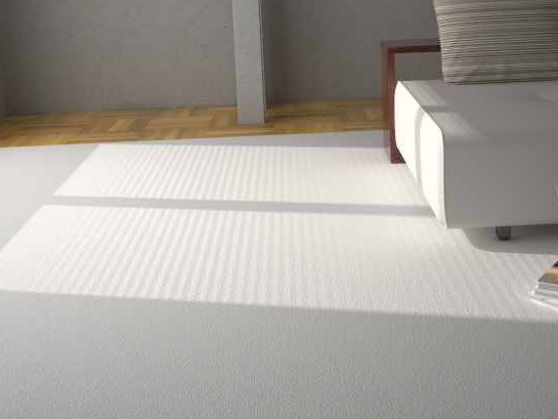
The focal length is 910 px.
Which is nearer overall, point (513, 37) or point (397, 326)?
point (397, 326)

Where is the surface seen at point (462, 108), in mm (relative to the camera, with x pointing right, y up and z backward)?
(899, 492, -4398)

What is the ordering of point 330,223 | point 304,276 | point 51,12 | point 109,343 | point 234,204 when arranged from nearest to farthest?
point 109,343 → point 304,276 → point 330,223 → point 234,204 → point 51,12

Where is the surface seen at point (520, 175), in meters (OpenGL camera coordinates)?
(1.04, 0.14, -3.91)

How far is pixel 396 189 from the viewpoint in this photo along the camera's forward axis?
499 centimetres

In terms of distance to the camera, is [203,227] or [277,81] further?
[277,81]

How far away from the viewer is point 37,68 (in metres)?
7.78

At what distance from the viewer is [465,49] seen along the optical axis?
5058 millimetres

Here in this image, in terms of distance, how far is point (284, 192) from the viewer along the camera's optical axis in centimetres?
504

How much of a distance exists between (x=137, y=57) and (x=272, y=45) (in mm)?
1171

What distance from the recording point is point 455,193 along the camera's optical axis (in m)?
3.93

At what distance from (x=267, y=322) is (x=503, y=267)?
3.44 ft

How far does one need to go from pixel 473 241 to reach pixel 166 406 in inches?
70.9

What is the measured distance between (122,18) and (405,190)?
3.70 metres

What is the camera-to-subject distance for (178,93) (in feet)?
25.7

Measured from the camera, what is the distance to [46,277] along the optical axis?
3.95 metres

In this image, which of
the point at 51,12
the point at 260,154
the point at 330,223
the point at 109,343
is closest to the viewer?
the point at 109,343

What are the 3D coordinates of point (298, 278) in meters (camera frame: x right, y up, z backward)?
(0.08, -0.27, -3.78)

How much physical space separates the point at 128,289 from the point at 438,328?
50.2 inches

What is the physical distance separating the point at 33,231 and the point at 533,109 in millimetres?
2520

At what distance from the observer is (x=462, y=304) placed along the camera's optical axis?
135 inches

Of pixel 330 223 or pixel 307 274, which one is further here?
pixel 330 223

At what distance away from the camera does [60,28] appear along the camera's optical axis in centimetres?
768
